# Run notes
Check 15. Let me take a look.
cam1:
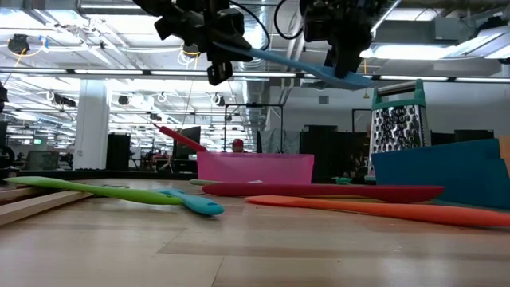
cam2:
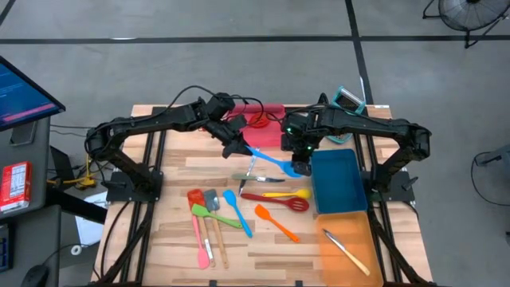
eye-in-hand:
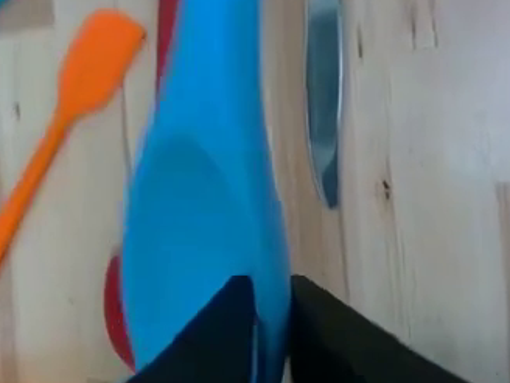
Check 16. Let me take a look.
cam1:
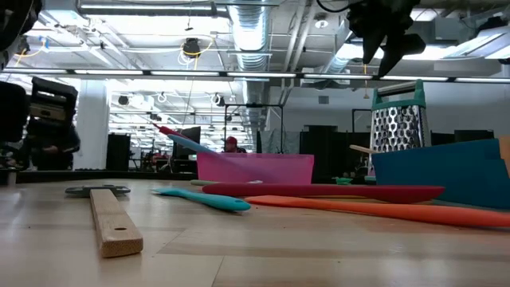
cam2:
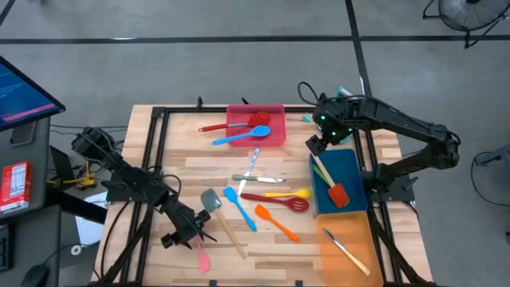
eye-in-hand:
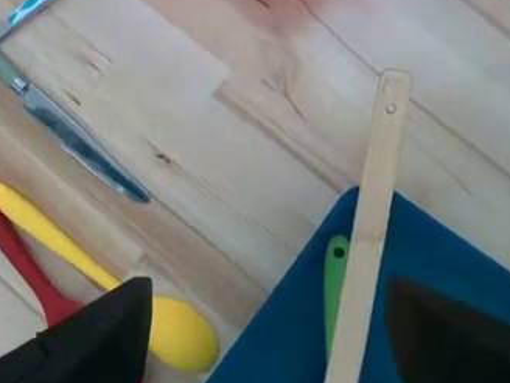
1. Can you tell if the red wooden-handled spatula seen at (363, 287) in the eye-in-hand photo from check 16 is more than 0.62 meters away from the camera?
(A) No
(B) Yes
A
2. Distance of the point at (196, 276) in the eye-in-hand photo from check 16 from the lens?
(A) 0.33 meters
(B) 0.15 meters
A
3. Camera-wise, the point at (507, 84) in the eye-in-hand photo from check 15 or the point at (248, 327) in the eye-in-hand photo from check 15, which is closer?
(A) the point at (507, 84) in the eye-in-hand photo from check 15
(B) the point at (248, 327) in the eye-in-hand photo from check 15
B
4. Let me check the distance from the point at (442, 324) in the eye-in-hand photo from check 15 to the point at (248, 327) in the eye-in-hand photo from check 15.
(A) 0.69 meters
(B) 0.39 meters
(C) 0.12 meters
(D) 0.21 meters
D
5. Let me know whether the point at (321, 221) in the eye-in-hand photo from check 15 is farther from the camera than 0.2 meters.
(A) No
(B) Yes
B
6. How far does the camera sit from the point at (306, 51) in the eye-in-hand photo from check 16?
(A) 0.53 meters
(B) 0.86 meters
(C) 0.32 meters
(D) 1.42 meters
C
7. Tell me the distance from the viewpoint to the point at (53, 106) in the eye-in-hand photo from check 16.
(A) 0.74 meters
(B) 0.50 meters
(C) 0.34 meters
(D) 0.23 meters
C
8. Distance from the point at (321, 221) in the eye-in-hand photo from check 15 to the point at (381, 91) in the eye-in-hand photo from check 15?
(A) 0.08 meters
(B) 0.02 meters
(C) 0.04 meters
A
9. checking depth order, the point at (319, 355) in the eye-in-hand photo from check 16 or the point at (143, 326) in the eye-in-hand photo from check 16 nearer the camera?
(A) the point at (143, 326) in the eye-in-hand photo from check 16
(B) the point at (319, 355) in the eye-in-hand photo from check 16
A
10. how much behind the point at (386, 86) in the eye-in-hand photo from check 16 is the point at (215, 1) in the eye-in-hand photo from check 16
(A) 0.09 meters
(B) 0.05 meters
A
